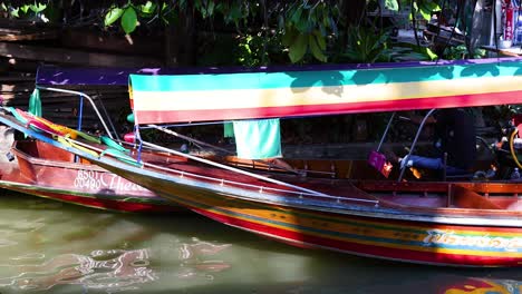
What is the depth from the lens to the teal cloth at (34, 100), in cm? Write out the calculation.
Opposite edges: (35, 87), (35, 115)
True size across the line of sight ≈ 31.7 cm
Size in pixels = 115 - 87 = 28 px
Focal length ≈ 610 px
Depth = focal length · true size / size in pixels = 610 · 31.7 / 28 = 690.6 cm
